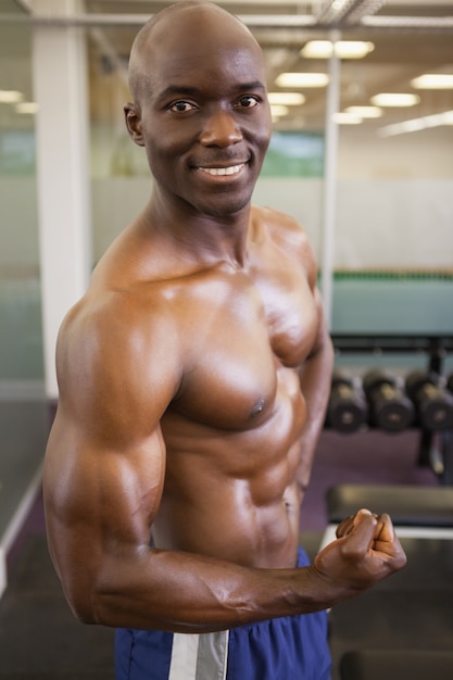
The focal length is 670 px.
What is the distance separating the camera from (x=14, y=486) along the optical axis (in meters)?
2.73

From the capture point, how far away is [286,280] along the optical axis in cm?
115

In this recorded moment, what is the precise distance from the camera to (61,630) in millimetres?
1899

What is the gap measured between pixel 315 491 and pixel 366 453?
1.96ft

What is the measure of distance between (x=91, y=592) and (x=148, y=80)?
660mm

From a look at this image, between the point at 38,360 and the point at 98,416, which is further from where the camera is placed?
the point at 38,360

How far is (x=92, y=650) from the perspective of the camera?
5.98ft

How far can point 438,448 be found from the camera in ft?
11.9

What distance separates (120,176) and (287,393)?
10.8 ft

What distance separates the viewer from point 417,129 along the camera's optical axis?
4.09m

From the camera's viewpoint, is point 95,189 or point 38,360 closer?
point 38,360

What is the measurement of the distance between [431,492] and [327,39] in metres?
2.90

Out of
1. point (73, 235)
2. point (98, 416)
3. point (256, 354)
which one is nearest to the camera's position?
point (98, 416)

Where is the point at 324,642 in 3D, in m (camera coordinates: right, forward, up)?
(0.17, 1.19, -0.54)

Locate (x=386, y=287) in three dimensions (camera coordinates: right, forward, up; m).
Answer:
(1.01, 4.26, 0.33)

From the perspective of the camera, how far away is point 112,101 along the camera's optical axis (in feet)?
13.4

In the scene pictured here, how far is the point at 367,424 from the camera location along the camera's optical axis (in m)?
2.91

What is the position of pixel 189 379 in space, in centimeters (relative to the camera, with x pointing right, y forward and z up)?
(-5, 92, -5)

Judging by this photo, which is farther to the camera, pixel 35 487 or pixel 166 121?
pixel 35 487

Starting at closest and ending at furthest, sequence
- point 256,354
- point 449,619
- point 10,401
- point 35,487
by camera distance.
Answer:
point 256,354
point 449,619
point 10,401
point 35,487

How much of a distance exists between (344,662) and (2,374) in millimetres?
1672

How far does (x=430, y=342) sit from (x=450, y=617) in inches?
62.7

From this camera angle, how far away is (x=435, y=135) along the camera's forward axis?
4094 mm
